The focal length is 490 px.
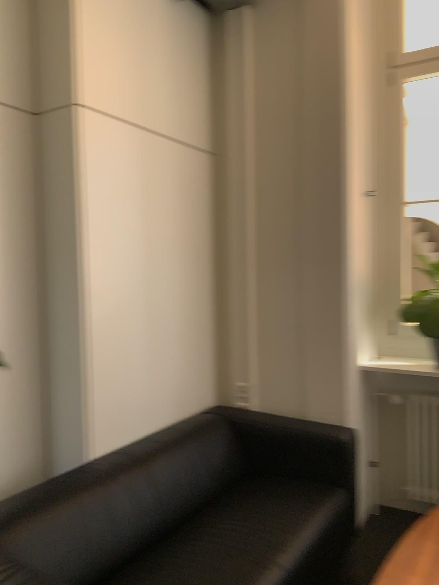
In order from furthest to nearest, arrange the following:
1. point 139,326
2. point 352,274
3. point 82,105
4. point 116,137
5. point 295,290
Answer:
point 295,290 > point 352,274 > point 139,326 > point 116,137 > point 82,105

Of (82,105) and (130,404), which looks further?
(130,404)

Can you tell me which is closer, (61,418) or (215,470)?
(61,418)

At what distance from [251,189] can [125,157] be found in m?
0.82

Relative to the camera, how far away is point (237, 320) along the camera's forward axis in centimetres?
286

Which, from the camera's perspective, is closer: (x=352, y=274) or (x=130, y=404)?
(x=130, y=404)

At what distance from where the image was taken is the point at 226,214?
289 centimetres

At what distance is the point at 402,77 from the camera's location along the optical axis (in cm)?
288

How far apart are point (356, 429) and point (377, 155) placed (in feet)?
5.31

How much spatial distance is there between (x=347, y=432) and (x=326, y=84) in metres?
1.78

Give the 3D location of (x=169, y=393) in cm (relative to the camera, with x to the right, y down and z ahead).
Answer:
(-27, 54, 256)

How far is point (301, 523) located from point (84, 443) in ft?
3.15

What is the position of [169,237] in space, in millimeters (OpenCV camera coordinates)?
(-269, -279, 2557)

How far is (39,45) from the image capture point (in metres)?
2.12

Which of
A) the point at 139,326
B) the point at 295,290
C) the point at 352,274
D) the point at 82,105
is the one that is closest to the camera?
the point at 82,105

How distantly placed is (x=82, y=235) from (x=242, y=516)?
1.34 metres

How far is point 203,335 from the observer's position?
2.85m

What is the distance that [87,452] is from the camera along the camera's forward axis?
2.11m

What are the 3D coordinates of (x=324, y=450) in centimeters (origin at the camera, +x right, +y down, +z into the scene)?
(50, 77, 234)

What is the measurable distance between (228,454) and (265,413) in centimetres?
31

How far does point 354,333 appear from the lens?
2594mm

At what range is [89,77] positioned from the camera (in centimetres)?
207

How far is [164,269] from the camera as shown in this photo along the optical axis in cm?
253
